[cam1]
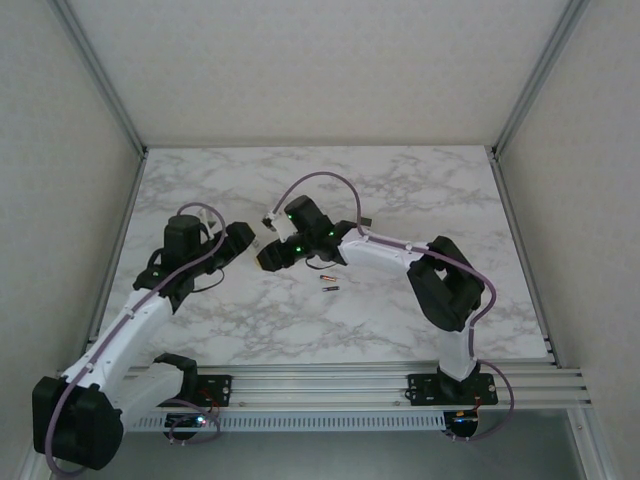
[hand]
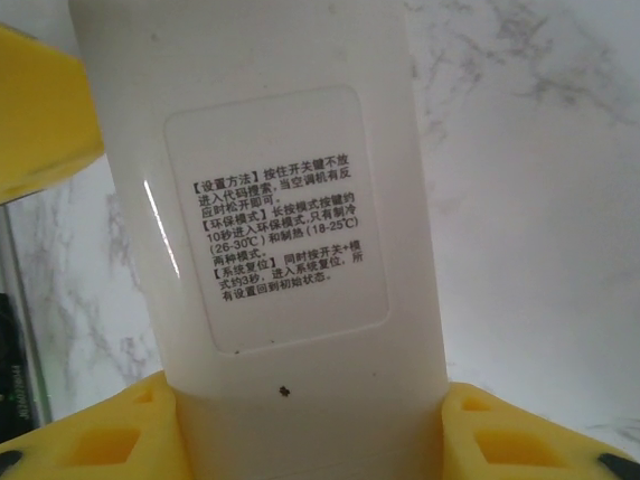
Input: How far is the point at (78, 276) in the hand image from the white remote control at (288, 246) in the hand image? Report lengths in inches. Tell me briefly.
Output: I get 12.0 in.
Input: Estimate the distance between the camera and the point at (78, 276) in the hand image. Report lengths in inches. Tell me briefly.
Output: The depth is 12.7 in.
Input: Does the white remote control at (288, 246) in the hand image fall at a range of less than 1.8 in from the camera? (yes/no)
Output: No
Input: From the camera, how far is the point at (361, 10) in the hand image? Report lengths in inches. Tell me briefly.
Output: 2.7 in, roughly.
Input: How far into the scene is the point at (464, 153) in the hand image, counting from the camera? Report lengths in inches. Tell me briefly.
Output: I'd say 8.0 in.
